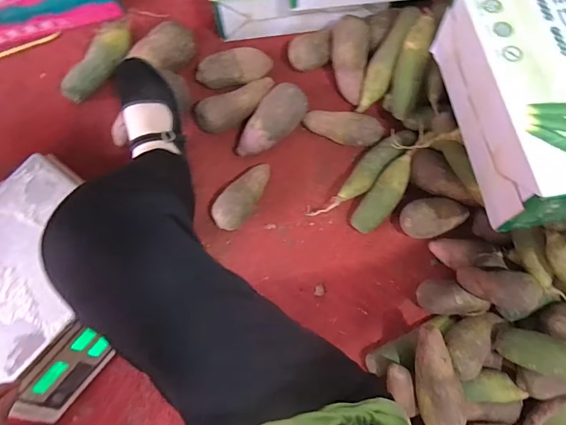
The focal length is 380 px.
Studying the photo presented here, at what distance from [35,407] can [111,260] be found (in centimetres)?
50.1

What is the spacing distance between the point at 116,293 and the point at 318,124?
0.504 meters

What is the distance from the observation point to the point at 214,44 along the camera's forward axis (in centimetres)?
82.0

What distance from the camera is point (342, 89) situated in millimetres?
760

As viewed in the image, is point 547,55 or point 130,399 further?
point 130,399

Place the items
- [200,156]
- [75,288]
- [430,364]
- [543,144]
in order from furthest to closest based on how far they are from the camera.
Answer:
1. [200,156]
2. [430,364]
3. [543,144]
4. [75,288]

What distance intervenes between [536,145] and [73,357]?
0.775 metres

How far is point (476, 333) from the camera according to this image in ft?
2.114

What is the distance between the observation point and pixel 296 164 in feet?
2.557

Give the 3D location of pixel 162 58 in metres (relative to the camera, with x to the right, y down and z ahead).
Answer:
(-0.215, -0.283, 0.735)

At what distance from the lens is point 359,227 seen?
0.727m

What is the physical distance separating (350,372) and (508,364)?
0.390 meters

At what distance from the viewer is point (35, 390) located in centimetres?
67.1

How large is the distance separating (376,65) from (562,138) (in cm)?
38.2

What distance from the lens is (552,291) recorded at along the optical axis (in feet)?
2.040

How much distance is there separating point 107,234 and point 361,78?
1.896 ft

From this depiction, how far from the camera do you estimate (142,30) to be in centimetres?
79.4

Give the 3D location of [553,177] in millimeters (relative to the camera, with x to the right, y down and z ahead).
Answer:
(329, -43, 428)

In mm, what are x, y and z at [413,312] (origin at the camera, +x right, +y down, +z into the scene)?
(261, 198, 737)

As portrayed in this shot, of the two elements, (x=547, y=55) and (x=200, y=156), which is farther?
(x=200, y=156)

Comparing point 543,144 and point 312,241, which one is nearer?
point 543,144

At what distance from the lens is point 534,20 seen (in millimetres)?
503

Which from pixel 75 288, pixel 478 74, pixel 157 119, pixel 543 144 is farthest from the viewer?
pixel 157 119
